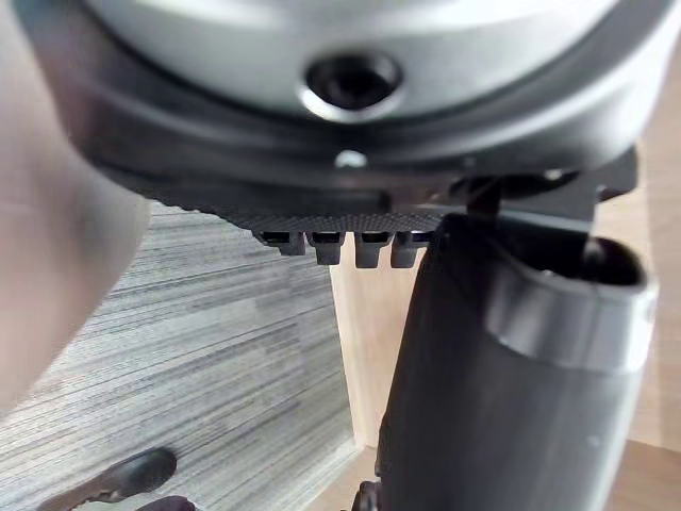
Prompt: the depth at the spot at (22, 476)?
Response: approx. 0.454 m

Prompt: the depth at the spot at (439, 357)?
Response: approx. 0.053 m

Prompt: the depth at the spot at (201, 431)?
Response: approx. 0.628 m

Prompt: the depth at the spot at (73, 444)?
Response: approx. 0.497 m

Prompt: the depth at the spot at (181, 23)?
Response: approx. 0.039 m

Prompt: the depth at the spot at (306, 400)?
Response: approx. 0.795 m

